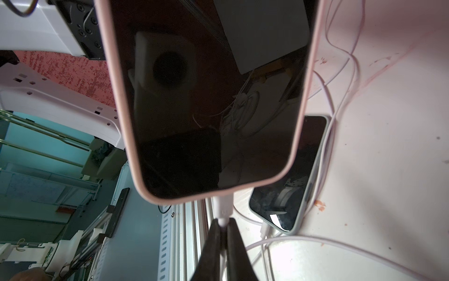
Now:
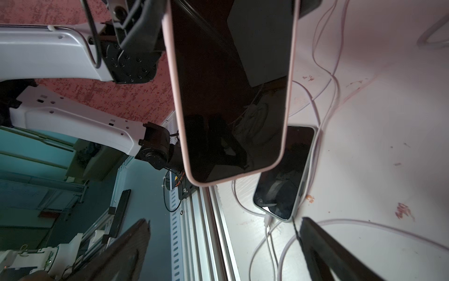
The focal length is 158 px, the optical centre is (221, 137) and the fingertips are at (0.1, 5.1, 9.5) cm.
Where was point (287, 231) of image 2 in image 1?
[289, 247]
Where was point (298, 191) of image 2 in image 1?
[305, 195]
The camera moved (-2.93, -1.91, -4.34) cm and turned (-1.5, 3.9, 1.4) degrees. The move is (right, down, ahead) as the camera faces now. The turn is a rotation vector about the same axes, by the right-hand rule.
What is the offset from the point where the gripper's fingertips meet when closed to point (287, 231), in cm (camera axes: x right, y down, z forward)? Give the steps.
Match in image 1: (289, 247)
Lens distortion: small
With the camera's turn undone = (289, 247) rotated by (1.5, -3.9, -1.4) degrees = (278, 237)
Disparity in x = 278 - 287 = -9 px, too small to triangulate
Depth ~ 23.4 cm
Right of the camera ~ 9.8 cm
Down from the camera ~ 13.1 cm
Offset = (right, down, depth) - fingertips = (9.8, 13.1, 23.4) - (0.1, 5.1, 9.5) = (9.7, 8.0, 13.9) cm
Would the fingertips close on that exact spot? no
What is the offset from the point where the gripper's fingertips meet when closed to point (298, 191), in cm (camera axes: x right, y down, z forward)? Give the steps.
Match in image 1: (305, 195)
Lens distortion: small
With the camera's turn undone = (305, 195) rotated by (1.5, -3.9, -1.4) degrees = (292, 187)
Disparity in x = 292 - 298 = -6 px, too small to triangulate
Depth ~ 23.4 cm
Right of the camera ~ 11.5 cm
Down from the camera ~ 7.5 cm
Offset = (right, down, depth) - fingertips = (11.5, 7.5, 23.4) - (0.1, 5.1, 9.5) = (11.4, 2.4, 13.9) cm
Would the fingertips close on that exact spot? no
